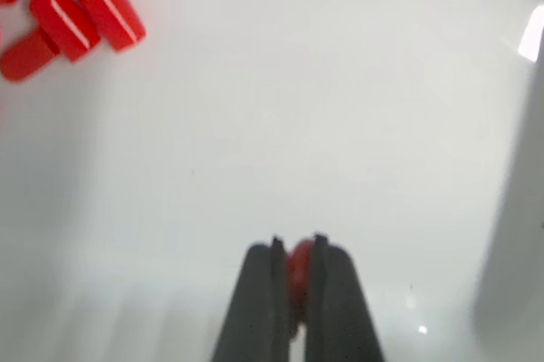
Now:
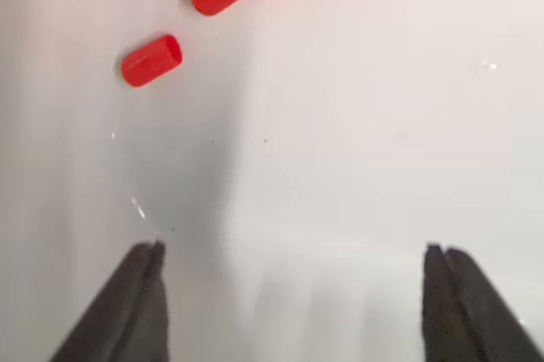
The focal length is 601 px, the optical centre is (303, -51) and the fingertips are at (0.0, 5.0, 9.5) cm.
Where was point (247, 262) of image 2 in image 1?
[65, 283]
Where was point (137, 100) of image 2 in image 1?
out of view
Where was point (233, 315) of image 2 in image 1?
[49, 331]
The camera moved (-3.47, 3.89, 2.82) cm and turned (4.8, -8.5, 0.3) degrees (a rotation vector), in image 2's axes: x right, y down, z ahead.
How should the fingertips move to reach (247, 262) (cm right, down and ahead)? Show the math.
Same point in image 1: (65, 283)
Lens distortion: small
With the camera's turn undone = (65, 283) rotated by (-4.8, 8.5, -0.3) degrees = (156, 335)
Disparity in x = 156 − 247 = -91 px
Pixels from centre = 156 − 303 = -147 px
Depth = (focal length × move right − pixels from centre × move ahead) ÷ disparity = (601 × (-3.47) − (-147) × 2.82) ÷ (-91) = (-2085.47 − (-414.54)) ÷ (-91) = -1670.93 ÷ (-91) = 18.4 cm
Right of the camera ≈ -1.7 cm
Down from the camera ≈ 9.0 cm
Offset = (right, down, depth) − fingertips = (-1.7, 9.0, 18.4) − (0.0, 5.0, 9.5) = (-1.7, 4.0, 8.9) cm
Between the fingers? no
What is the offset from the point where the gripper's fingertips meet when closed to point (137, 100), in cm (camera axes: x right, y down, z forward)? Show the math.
Same point in image 1: out of view, so can't triangulate
Depth ≈ 18.0 cm
Right of the camera ≈ -5.0 cm
Down from the camera ≈ 4.2 cm
Offset = (right, down, depth) − fingertips = (-5.0, 4.2, 18.0) − (0.0, 5.0, 9.5) = (-5.0, -0.8, 8.5) cm
Between the fingers? no
